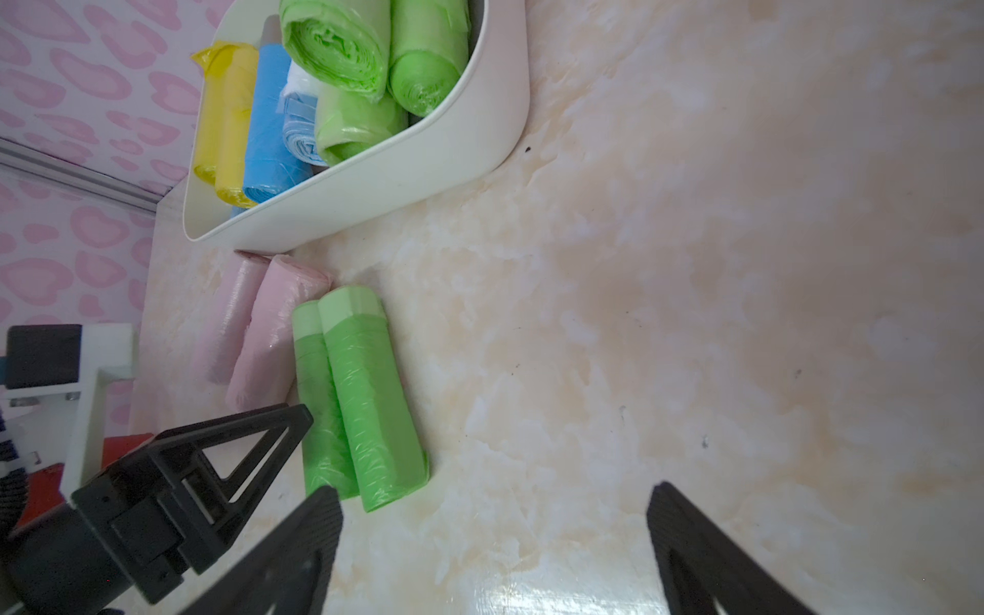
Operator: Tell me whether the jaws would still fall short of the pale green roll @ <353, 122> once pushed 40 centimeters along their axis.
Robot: nope
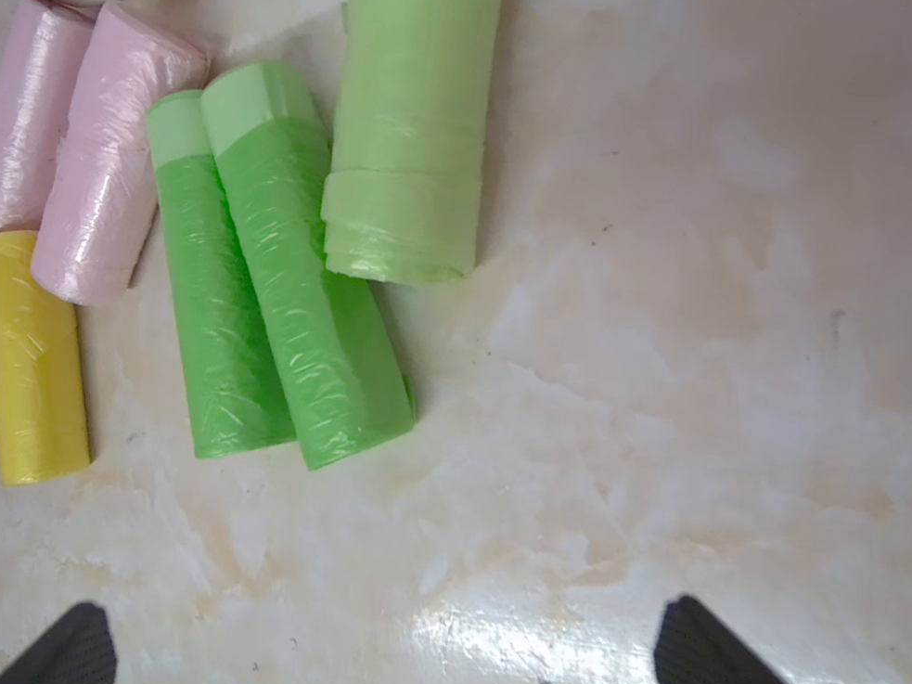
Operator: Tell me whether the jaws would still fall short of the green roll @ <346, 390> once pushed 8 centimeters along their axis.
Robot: yep
